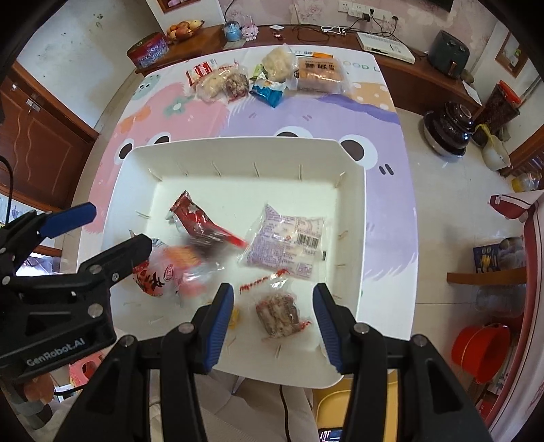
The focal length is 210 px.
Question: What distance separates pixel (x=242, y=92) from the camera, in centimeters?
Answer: 32.2

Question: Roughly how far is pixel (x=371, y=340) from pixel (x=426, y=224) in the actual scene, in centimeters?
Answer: 112.3

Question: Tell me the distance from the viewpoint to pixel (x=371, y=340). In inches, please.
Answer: 2.6

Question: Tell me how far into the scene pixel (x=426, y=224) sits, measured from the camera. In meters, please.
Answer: 0.877

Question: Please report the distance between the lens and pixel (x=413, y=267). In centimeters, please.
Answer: 23.9

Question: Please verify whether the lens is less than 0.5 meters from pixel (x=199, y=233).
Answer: Yes.

